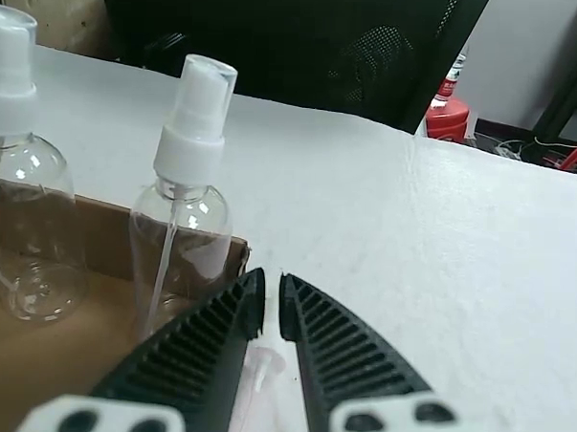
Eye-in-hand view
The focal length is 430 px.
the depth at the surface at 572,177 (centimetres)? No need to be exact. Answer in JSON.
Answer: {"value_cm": 44}
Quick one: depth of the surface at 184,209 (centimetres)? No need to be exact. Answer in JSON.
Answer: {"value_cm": 16}
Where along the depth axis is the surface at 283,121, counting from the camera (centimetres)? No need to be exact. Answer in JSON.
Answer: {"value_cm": 42}
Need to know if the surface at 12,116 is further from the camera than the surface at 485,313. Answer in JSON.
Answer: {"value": false}
